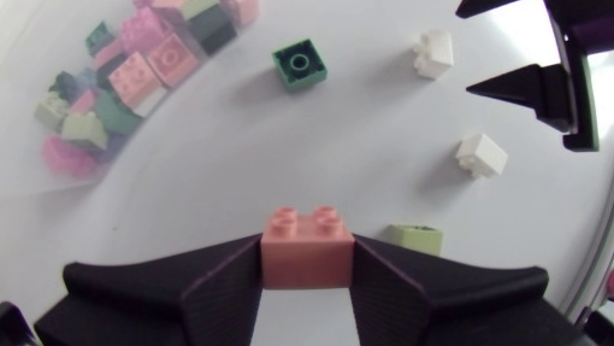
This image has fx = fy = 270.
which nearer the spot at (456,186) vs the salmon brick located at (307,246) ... salmon brick located at (307,246)
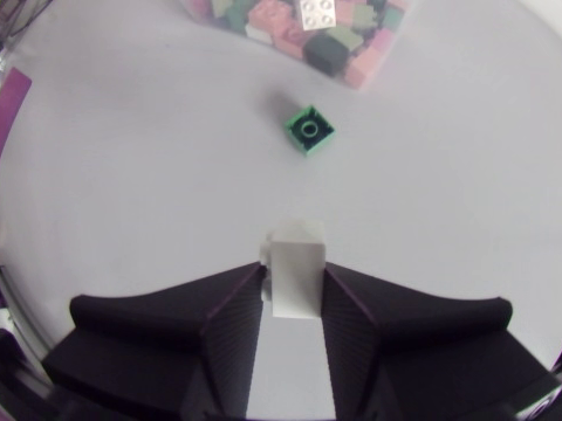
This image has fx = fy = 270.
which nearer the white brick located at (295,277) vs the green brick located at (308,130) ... white brick
